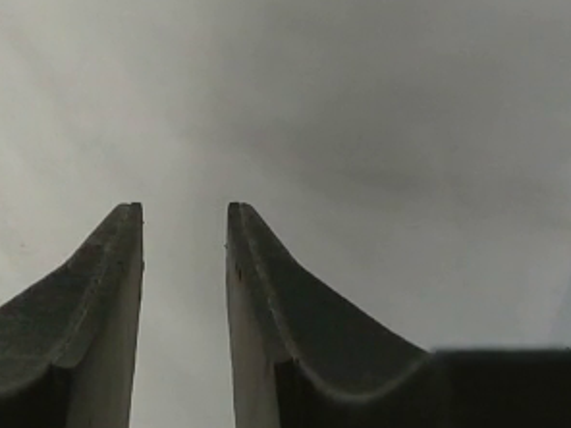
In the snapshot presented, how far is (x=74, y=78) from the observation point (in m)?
0.182

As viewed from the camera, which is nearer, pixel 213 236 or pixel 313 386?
pixel 313 386

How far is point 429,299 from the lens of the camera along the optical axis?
0.188m

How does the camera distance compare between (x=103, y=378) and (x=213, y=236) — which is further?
(x=213, y=236)

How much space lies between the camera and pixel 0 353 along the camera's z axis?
0.075 meters

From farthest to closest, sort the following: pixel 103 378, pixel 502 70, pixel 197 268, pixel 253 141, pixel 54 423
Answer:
pixel 197 268 > pixel 253 141 > pixel 502 70 > pixel 103 378 > pixel 54 423

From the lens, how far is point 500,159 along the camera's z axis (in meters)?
0.165

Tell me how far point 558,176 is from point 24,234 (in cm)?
14.2

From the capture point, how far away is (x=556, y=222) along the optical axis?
16.9cm

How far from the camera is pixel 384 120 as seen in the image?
6.57 inches

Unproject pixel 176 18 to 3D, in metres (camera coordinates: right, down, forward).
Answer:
(-0.024, -0.044, 0.166)

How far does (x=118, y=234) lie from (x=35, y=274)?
0.368ft

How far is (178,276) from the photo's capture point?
0.207m

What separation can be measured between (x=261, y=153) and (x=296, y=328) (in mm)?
95

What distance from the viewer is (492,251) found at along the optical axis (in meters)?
0.177

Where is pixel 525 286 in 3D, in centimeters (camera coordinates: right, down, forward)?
(5.3, 1.6, 17.9)

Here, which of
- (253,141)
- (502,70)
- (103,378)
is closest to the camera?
(103,378)

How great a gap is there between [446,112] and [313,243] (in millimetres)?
47

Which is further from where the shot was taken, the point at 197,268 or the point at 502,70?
the point at 197,268

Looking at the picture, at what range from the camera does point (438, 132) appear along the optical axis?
16.5cm

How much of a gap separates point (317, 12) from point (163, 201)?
0.066 meters

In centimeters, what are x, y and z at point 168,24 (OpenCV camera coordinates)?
(-2.6, -4.3, 16.8)
